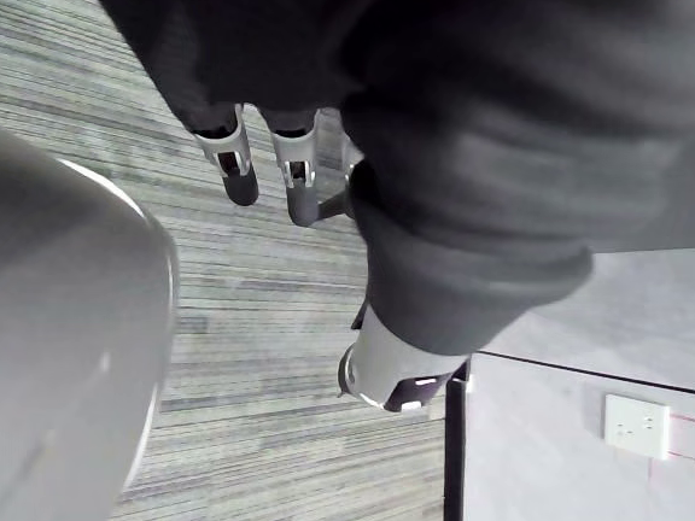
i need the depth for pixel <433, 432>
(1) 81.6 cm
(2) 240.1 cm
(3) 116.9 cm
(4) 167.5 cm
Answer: (1)
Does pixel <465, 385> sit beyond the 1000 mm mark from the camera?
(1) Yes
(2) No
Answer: (2)
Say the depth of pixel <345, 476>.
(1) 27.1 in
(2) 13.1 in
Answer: (1)
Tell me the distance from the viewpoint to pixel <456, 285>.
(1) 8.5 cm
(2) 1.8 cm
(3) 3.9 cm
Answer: (1)
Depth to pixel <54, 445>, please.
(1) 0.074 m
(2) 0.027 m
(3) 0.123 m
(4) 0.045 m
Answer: (1)
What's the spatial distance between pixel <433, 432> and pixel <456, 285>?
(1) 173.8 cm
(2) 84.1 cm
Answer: (2)
